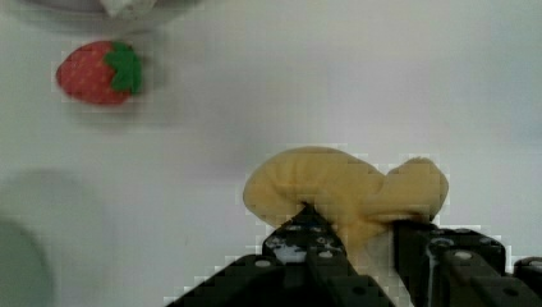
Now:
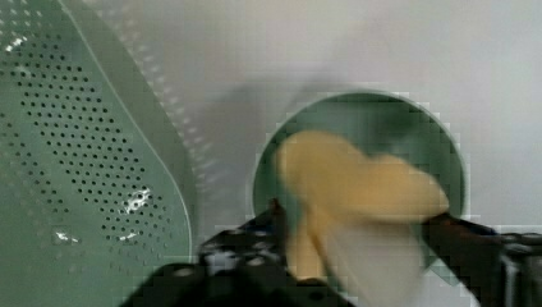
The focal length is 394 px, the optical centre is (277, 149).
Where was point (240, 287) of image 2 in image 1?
on the gripper
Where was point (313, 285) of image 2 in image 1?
on the gripper
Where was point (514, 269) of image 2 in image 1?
on the gripper
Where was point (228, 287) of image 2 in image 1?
on the gripper
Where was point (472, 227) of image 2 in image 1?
on the gripper
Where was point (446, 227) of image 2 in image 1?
on the gripper
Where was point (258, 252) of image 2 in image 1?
on the gripper
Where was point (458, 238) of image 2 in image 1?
on the gripper
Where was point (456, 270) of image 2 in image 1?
on the gripper
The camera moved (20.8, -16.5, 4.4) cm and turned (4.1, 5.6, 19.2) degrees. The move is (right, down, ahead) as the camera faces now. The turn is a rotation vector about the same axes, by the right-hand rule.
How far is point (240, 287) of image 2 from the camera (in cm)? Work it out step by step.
Match in image 1: it moves with the camera, so can't triangulate
Depth by eye: about 10.3 cm
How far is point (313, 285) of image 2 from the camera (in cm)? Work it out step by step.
Match in image 1: it moves with the camera, so can't triangulate
Depth by eye: about 8.8 cm
